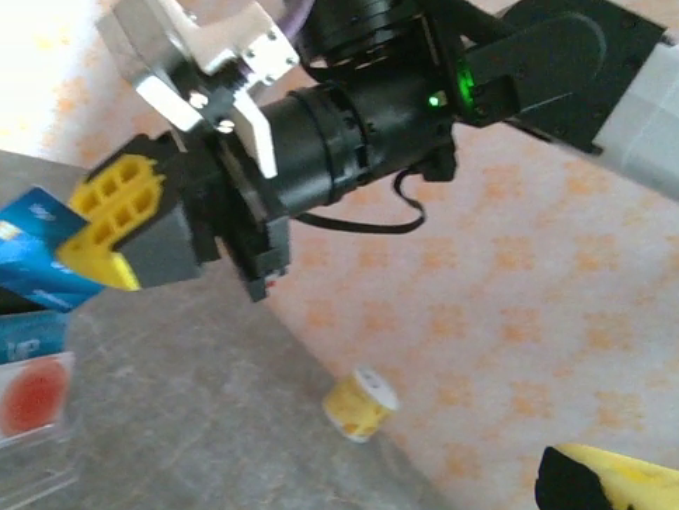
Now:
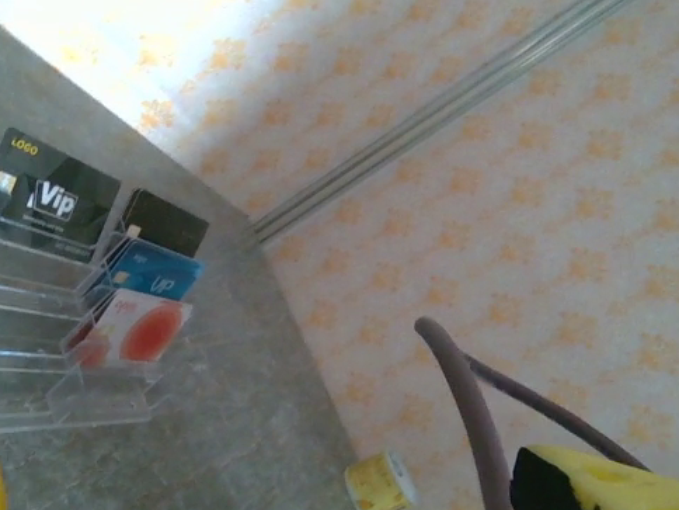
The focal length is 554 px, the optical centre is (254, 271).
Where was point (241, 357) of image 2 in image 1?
[175, 338]
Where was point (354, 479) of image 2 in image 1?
[332, 408]
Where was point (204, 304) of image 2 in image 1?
[114, 304]
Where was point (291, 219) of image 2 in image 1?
hidden
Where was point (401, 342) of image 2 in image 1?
[344, 254]
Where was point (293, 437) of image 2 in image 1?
[255, 395]
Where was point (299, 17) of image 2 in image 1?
out of view
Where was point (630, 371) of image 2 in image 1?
[563, 205]
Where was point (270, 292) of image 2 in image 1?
hidden
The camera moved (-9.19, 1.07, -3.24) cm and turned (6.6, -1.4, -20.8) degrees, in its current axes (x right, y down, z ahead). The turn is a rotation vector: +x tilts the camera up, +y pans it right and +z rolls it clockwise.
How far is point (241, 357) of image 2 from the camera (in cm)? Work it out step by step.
Match in image 1: (175, 338)
Lens distortion: small
Corrected for the turn = (175, 338) rotated by (-6.6, 1.4, 20.8) degrees = (157, 371)
Shift in x = 157 - 241 = -84 px
Pixels from centre = 157 - 254 = -97 px
Depth = (focal length * move right - pixels from centre * move ahead) / shift = (554 * (-9.19) - (-97) * (-3.24)) / (-84) = (-5091.26 - 314.28) / (-84) = -5405.54 / (-84) = 64.4 cm
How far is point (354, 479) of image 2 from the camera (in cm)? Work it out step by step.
Match in image 1: (332, 408)
Lens distortion: small
Corrected for the turn = (332, 408) rotated by (-6.6, 1.4, 20.8) degrees = (281, 500)
Shift in x = 281 - 354 = -73 px
Pixels from centre = 281 - 254 = 27 px
Depth = (focal length * move right - pixels from centre * move ahead) / shift = (554 * (-9.19) - 27 * (-3.24)) / (-73) = (-5091.26 - (-87.48)) / (-73) = -5003.78 / (-73) = 68.5 cm
